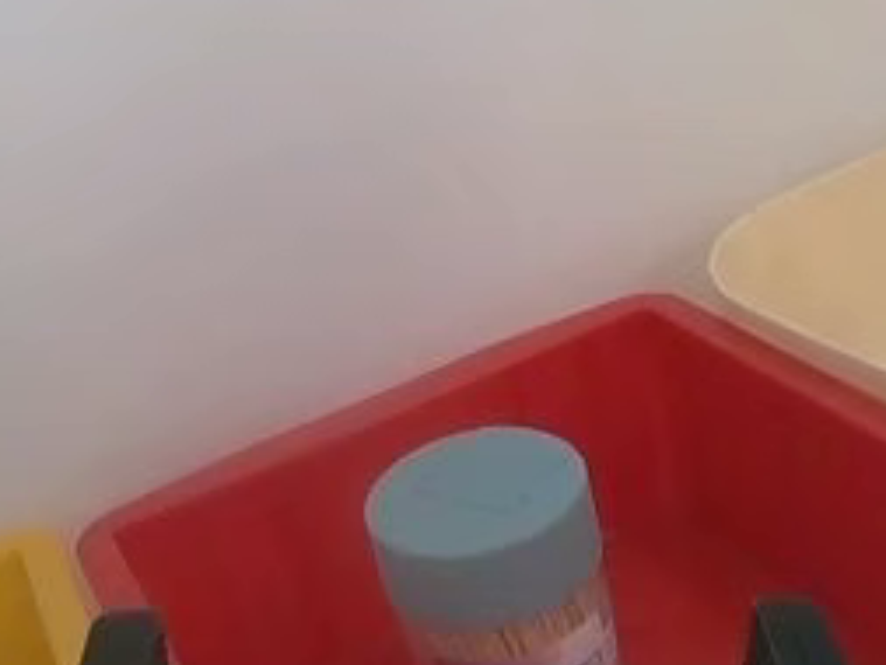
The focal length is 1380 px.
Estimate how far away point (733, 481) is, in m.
0.39
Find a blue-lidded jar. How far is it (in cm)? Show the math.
Pixel: (478, 519)
Edge pixels: (419, 643), (607, 602)
Apparent size = sqrt((607 - 419)**2 + (643 - 602)**2) = 192 px
Actual size ~ 4.3 cm
Depth = focal length * actual size / apparent size = 1380 * 4.3 / 192 = 30.9 cm
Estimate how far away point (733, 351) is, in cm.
36.8
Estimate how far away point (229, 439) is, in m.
0.41
